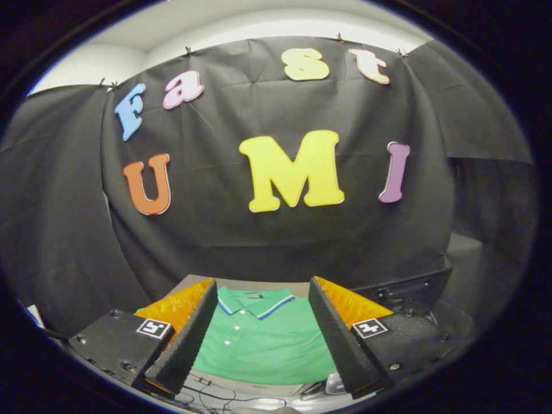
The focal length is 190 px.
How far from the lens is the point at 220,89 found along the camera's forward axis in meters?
0.576

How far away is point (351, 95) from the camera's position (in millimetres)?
553

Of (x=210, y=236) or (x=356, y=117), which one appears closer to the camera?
(x=356, y=117)

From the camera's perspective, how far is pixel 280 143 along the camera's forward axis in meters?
0.615

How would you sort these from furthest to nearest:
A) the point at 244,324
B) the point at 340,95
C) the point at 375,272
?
1. the point at 375,272
2. the point at 340,95
3. the point at 244,324

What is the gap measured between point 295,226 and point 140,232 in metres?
0.756

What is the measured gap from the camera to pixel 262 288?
403mm

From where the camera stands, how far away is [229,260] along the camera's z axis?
2.502ft

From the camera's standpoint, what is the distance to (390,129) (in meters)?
0.583

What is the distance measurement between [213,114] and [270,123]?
0.236 meters

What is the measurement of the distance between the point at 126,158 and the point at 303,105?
0.873 metres

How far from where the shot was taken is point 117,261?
65.6 cm

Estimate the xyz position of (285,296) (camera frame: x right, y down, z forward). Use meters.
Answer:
(0.022, 0.214, 0.343)

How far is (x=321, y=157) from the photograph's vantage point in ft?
2.023

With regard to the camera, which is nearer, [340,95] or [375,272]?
[340,95]

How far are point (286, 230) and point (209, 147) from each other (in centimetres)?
47.2

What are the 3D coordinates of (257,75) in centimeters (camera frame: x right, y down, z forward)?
(-6.5, -61.1, 55.4)

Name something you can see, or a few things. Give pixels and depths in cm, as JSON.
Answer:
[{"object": "green polo shirt", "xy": [264, 347], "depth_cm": 21.3}, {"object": "black cloth wall", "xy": [238, 241], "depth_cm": 74.1}, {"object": "grey worktop", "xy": [261, 284], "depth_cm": 42.4}]
